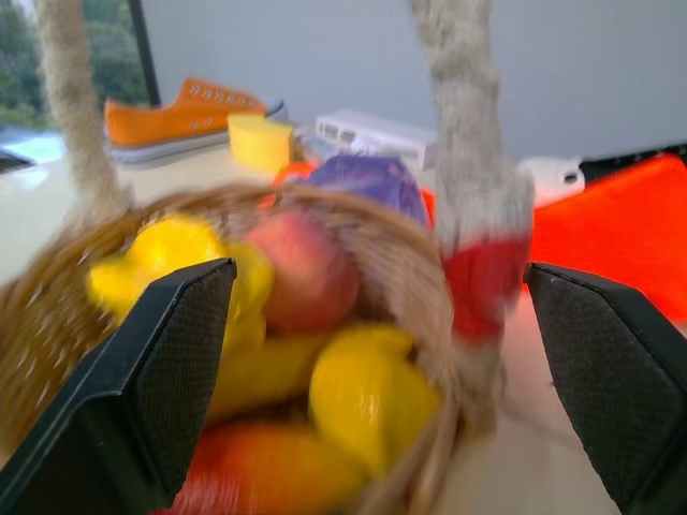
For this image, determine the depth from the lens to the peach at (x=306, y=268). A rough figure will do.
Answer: about 22 cm
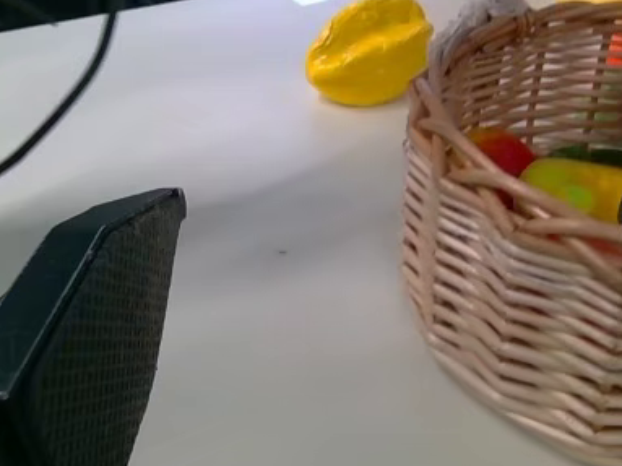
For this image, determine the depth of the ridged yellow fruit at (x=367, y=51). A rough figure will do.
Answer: about 42 cm
